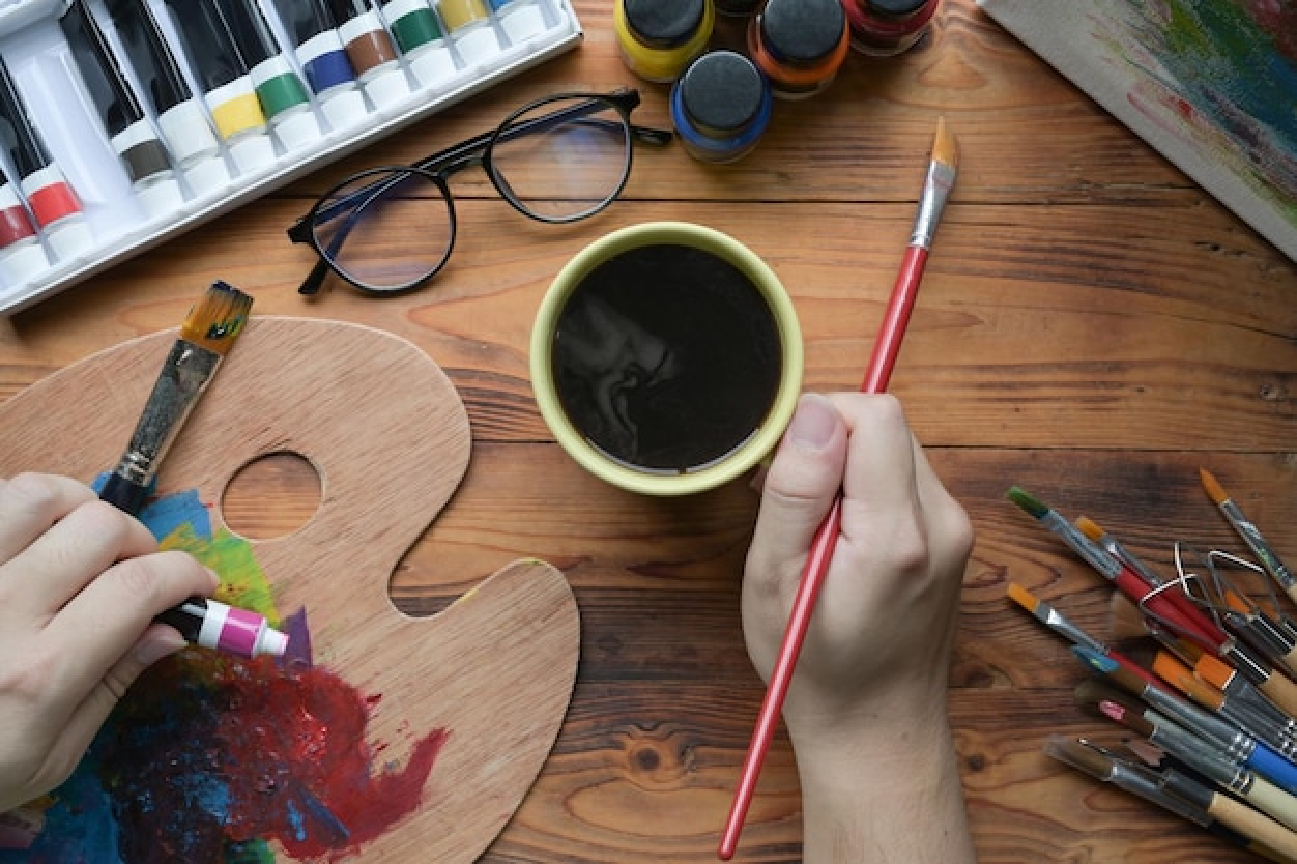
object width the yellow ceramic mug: 0.09 m.
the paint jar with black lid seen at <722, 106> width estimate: 0.04 m.
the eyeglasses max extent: 0.15 m.
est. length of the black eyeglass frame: 0.14 m.
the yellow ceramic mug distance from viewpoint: 0.60 m.
